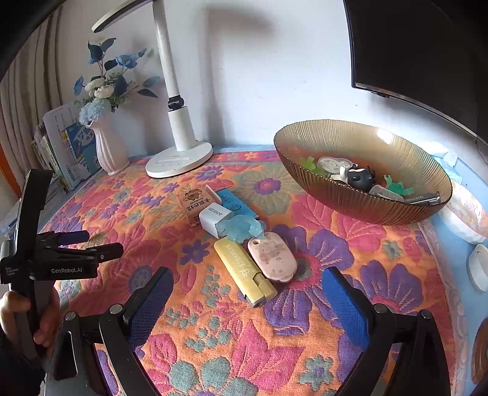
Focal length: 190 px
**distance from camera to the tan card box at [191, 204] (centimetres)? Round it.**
23 centimetres.

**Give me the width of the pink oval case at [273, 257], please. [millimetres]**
33 millimetres.

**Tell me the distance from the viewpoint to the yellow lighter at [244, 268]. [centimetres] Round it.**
16 centimetres.

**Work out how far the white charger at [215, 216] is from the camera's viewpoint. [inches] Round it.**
8 inches.

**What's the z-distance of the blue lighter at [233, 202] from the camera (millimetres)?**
233 millimetres.

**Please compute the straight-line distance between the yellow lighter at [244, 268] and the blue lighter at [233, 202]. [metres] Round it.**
0.10 metres.

